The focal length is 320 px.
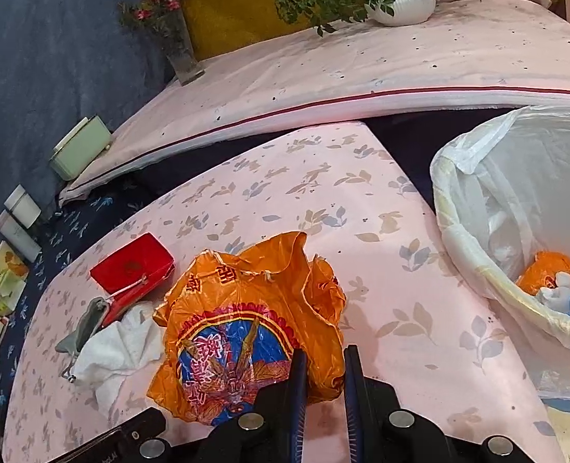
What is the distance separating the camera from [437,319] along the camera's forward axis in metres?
0.166

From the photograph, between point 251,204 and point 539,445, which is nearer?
point 539,445

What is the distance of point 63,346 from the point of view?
0.285 m

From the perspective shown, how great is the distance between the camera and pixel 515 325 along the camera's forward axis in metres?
0.143

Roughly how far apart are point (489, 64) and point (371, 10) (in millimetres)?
396

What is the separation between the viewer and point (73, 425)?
234 millimetres

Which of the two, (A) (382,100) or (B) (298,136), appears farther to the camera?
(B) (298,136)

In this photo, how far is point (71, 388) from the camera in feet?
0.889

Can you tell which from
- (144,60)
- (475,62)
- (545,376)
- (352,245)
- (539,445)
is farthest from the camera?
(144,60)

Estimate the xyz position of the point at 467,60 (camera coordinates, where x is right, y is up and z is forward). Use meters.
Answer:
(0.227, 0.238, 0.335)

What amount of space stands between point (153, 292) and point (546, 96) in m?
0.466

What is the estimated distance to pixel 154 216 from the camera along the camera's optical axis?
42.7 centimetres

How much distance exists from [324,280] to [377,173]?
0.177m

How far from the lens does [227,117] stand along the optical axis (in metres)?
0.469

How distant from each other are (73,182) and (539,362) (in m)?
1.057

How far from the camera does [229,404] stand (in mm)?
130

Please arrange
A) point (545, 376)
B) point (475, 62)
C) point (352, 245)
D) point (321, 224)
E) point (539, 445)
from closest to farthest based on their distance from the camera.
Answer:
point (539, 445) → point (545, 376) → point (352, 245) → point (321, 224) → point (475, 62)

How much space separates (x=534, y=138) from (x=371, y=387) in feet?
1.037

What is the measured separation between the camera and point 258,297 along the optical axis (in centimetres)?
14.3

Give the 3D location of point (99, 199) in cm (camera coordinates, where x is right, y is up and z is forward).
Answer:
(-50.4, 10.3, 77.2)

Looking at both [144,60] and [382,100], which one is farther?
[144,60]

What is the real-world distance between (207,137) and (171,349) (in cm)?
41.1

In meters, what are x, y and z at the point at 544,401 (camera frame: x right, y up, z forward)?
(0.181, -0.114, 0.148)
